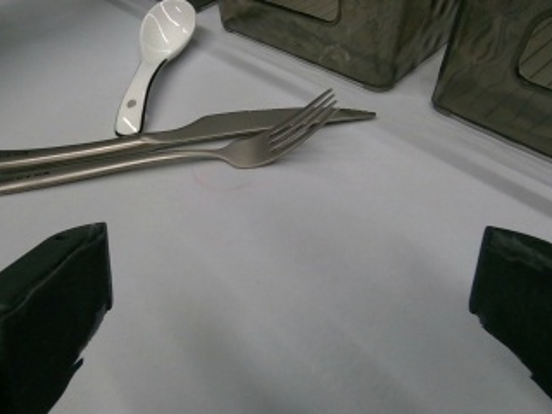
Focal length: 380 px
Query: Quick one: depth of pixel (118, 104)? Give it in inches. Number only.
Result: 9.2
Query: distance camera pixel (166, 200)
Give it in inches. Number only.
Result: 7.1
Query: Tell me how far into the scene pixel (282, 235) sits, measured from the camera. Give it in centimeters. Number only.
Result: 16.3
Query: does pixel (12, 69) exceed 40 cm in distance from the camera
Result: No.
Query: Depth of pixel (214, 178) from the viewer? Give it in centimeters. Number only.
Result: 18.7
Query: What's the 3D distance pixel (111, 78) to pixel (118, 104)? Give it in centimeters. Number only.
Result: 3.5
